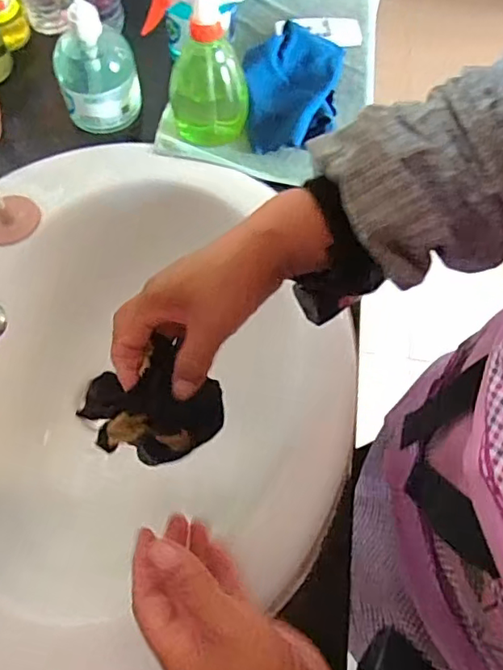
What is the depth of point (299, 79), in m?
0.591
